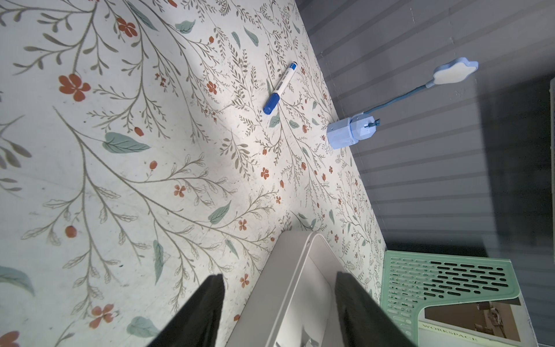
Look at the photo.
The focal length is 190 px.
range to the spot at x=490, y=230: 50.5 centimetres
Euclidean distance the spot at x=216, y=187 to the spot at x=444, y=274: 63.0 centimetres
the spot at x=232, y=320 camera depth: 21.8 centimetres
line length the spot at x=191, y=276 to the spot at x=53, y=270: 9.8 centimetres
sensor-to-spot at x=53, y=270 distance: 13.0 centimetres
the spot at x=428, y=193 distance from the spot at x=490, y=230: 16.6 centimetres
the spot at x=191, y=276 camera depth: 19.4 centimetres
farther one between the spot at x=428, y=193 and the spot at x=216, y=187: the spot at x=428, y=193
